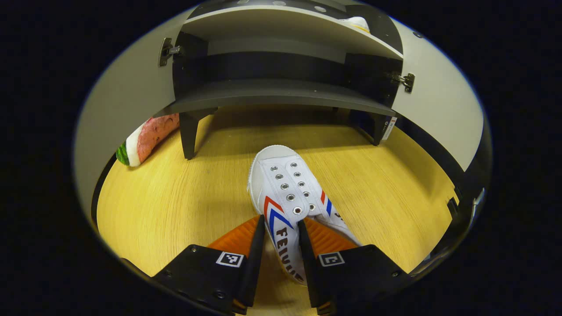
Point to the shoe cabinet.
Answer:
(281, 94)

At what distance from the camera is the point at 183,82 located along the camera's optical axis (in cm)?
16.5

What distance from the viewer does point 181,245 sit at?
117mm

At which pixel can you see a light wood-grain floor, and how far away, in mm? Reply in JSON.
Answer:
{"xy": [175, 197], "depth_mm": 174}

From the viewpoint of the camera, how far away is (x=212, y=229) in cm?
14.8

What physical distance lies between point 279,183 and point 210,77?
0.374m

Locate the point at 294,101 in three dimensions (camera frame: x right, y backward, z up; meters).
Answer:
(0.019, -0.182, 0.093)

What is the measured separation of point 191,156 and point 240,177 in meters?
0.119

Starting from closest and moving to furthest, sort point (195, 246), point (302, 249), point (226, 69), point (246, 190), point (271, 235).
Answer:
1. point (195, 246)
2. point (302, 249)
3. point (271, 235)
4. point (246, 190)
5. point (226, 69)

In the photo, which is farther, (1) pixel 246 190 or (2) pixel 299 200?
(1) pixel 246 190

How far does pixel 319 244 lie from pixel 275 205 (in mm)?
66

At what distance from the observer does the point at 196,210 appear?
16.6 centimetres

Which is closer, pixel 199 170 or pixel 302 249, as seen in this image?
pixel 302 249

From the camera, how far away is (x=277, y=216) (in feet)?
0.423

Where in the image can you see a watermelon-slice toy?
(147, 138)

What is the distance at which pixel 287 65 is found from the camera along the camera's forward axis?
1.041 feet

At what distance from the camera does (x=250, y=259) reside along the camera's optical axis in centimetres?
6.8

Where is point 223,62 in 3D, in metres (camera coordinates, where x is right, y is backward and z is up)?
(-0.153, -0.265, 0.294)

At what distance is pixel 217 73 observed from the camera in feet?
0.948
